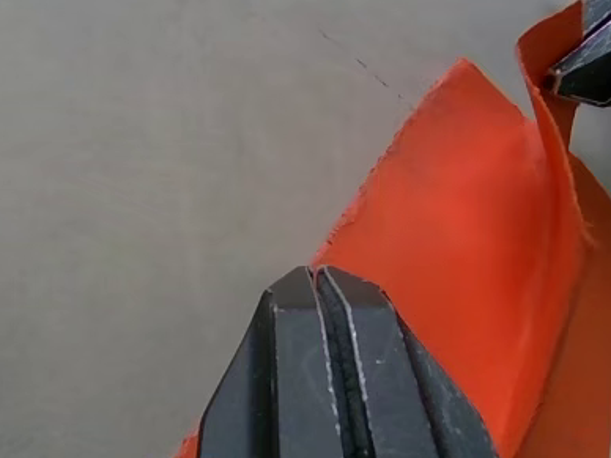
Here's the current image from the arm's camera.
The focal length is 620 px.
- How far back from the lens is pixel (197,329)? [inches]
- about 3.9in
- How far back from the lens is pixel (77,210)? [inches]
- about 3.9in
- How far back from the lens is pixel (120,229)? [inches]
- about 4.0in
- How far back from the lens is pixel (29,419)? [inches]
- about 3.2in
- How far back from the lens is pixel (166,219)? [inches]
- about 4.2in
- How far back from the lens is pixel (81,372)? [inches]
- about 3.4in
